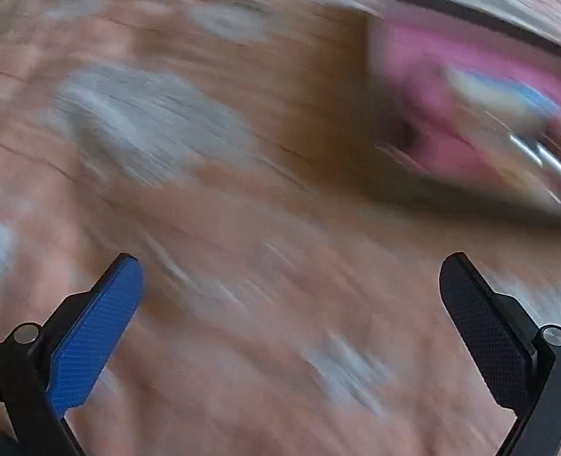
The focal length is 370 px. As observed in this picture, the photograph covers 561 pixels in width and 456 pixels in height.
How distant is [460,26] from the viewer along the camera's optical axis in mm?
293

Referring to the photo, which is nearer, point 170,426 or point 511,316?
point 511,316

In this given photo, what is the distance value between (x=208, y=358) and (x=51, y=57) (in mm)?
264

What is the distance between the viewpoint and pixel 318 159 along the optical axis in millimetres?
214

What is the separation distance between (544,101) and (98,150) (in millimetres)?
381

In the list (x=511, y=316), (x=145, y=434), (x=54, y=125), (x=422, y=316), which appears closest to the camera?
(x=511, y=316)

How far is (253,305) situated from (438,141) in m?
0.165

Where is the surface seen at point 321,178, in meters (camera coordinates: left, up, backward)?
(-0.024, 0.028, -0.207)

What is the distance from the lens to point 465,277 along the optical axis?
96 millimetres

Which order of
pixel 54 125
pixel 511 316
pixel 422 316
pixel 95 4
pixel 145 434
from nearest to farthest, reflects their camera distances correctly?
pixel 511 316, pixel 145 434, pixel 422 316, pixel 54 125, pixel 95 4

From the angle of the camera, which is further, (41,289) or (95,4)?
(95,4)

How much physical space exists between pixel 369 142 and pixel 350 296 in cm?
10.1

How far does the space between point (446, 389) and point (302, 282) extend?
97mm

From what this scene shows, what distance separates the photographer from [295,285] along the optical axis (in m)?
0.181

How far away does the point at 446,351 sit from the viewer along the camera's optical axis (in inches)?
6.79

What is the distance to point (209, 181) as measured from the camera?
7.84 inches

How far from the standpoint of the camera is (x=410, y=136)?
0.224 m

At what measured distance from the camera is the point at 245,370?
0.164 meters

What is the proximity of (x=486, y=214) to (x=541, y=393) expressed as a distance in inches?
6.69

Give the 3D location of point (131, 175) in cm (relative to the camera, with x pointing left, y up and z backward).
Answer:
(8.5, 2.7, -19.5)

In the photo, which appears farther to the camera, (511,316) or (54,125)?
(54,125)

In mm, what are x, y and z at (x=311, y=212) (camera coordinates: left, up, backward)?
(-16, 8, -197)

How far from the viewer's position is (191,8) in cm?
27.3
